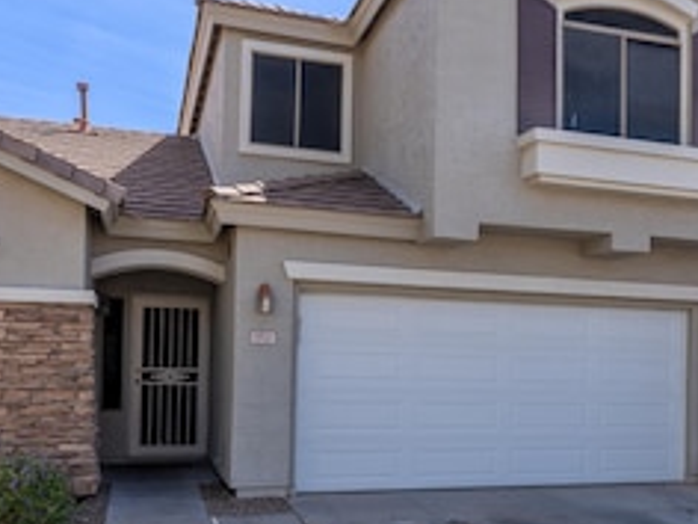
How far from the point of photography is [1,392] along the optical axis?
368 inches

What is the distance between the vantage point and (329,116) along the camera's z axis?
515 inches

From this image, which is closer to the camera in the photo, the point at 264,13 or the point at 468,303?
the point at 468,303

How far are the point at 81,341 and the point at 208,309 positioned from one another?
13.0 ft

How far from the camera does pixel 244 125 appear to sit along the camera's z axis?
12.6m

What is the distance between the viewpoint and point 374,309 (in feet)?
34.5

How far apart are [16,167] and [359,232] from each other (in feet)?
12.6

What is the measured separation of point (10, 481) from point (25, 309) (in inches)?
83.3

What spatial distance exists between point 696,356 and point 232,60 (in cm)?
798

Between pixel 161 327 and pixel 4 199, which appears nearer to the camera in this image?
pixel 4 199

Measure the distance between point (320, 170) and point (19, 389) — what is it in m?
5.42

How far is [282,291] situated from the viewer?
10064 mm

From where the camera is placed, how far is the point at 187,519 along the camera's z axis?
29.1 feet

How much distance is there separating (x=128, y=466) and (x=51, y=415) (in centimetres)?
349

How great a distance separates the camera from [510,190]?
10.1 metres

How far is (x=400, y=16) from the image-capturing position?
37.4 ft

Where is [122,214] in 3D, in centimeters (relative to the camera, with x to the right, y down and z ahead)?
(-282, -55, 1099)

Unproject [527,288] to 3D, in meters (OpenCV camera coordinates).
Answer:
(2.39, 0.37, 10.81)

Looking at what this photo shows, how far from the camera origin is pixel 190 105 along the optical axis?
656 inches

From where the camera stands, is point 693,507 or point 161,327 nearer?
point 693,507

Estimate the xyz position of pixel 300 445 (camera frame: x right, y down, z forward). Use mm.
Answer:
(-572, 2266, 10088)
